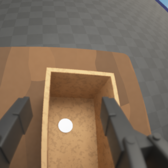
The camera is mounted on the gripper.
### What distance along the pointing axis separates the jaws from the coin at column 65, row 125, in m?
0.046 meters

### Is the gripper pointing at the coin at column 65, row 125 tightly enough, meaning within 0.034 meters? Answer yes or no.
no

